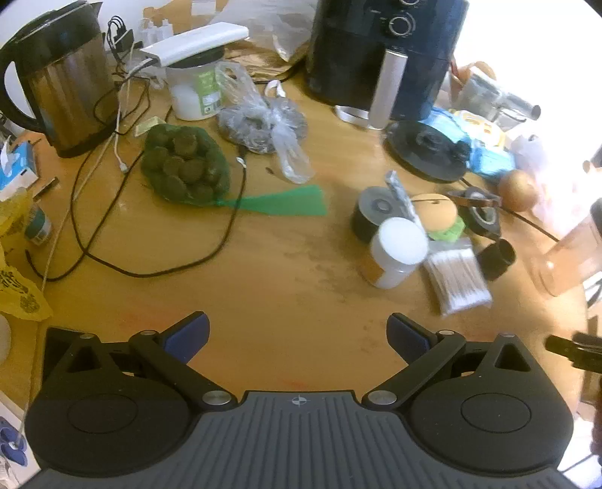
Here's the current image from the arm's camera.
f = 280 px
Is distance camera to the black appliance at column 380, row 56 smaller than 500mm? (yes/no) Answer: yes
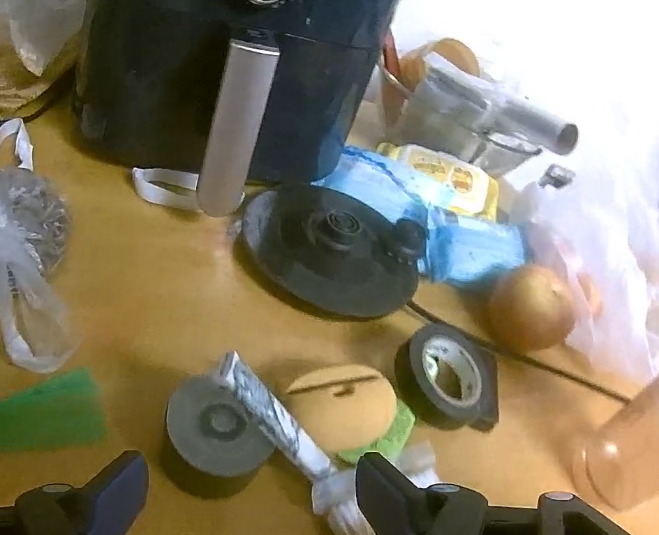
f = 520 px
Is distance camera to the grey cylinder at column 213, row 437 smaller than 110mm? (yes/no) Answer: no
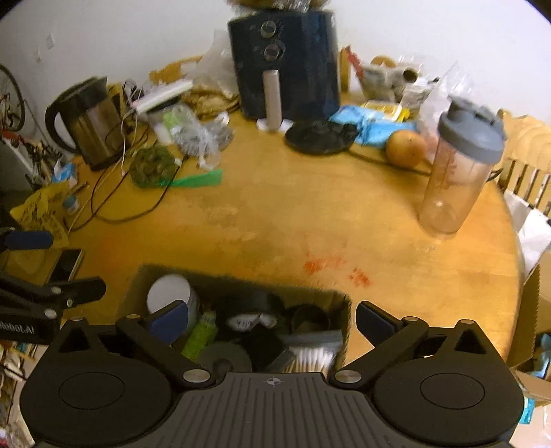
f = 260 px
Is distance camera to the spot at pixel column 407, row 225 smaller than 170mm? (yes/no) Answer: no
